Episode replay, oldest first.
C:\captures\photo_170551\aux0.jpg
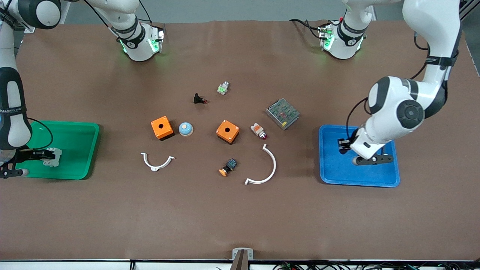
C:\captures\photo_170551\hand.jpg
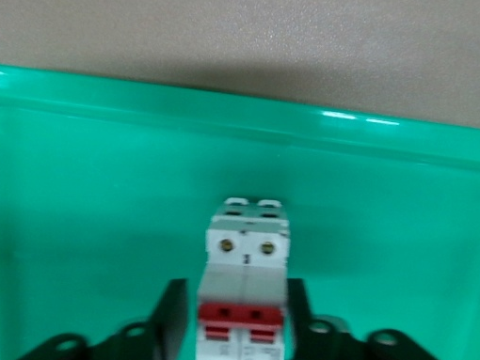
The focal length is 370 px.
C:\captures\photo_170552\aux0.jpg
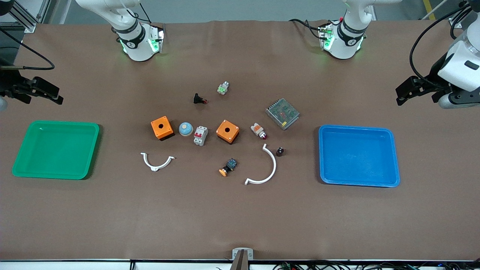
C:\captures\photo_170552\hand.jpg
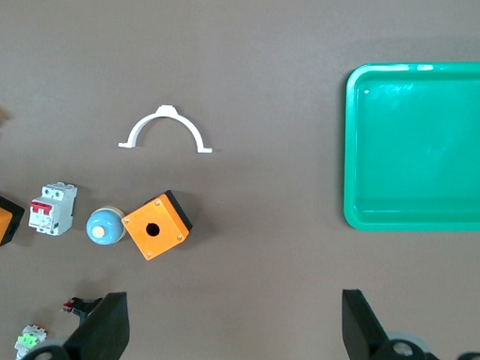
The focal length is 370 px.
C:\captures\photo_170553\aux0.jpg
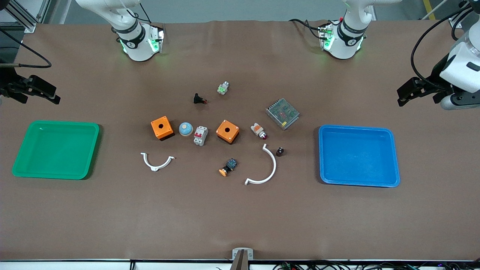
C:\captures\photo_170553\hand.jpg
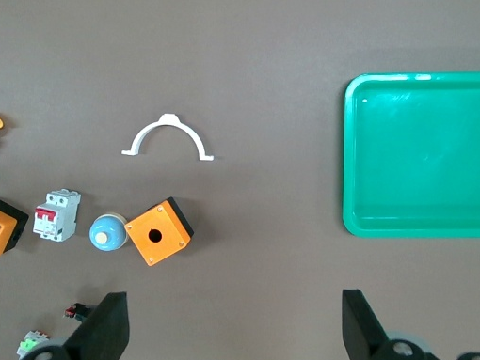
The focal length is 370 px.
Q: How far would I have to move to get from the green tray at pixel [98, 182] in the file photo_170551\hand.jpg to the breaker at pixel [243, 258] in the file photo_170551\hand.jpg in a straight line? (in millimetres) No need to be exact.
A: Approximately 97 millimeters.
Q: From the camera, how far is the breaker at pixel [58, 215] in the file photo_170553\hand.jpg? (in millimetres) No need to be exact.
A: It's about 589 millimeters away.
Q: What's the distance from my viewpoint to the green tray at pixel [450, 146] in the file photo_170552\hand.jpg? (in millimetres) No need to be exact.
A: I'd estimate 566 millimeters.
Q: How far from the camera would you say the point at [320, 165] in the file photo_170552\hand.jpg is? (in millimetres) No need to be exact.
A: It's about 593 millimeters away.
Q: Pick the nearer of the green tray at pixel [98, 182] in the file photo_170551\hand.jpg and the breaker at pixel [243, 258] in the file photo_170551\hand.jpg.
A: The breaker is nearer.
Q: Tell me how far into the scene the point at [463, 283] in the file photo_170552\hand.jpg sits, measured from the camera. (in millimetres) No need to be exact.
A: It's roughly 607 millimeters from the lens.
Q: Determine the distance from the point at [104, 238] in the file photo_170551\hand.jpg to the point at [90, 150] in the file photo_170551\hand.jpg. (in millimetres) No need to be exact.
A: I'd say 52 millimeters.
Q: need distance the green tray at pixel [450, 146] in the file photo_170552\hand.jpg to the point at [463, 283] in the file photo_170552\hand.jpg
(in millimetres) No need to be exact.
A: About 238 millimeters, straight-line.
